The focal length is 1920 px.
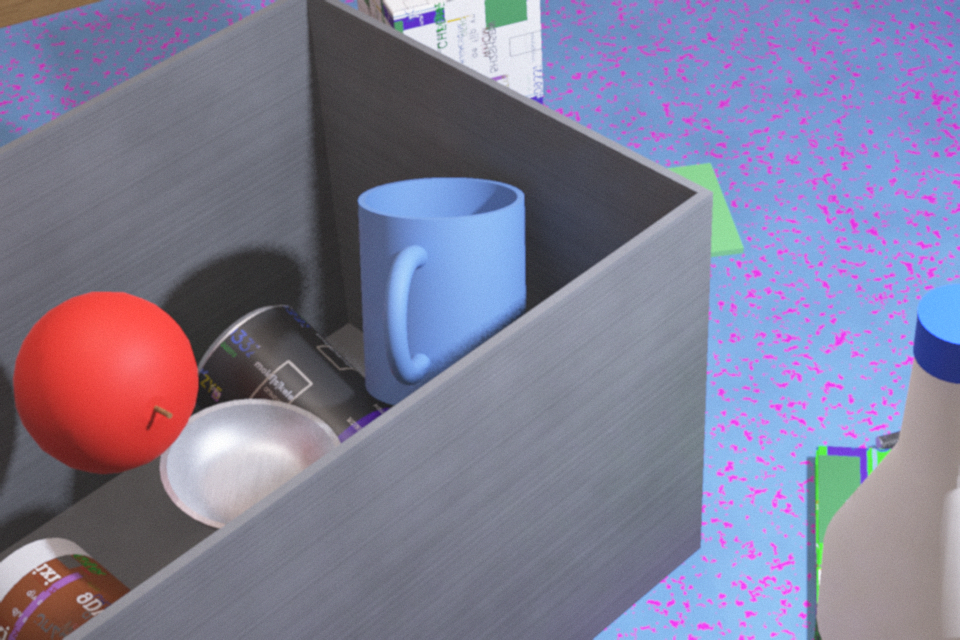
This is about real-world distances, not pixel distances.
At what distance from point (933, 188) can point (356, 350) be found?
1.205 feet

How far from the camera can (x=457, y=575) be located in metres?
0.797

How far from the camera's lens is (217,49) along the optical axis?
923 millimetres

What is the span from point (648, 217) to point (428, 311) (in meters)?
0.105

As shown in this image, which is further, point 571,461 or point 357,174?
point 357,174

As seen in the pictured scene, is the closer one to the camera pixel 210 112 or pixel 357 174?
pixel 210 112

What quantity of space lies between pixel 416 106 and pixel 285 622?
303 millimetres

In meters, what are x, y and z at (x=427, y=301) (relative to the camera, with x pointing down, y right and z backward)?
(-0.008, -0.023, -0.848)

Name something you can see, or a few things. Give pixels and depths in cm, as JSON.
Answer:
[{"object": "bowl", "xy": [240, 457], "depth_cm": 87.0}]

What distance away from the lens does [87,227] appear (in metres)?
0.914

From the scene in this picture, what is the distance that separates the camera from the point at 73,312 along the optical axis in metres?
0.811

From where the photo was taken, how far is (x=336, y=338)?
1.081m

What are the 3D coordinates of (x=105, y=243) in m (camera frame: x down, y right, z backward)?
(-0.037, -0.180, -0.927)

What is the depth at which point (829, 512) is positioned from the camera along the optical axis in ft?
3.107

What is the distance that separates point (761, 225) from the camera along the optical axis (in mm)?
1143

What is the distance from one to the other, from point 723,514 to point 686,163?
299mm

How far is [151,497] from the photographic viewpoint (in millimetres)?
994

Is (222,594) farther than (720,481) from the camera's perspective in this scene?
No
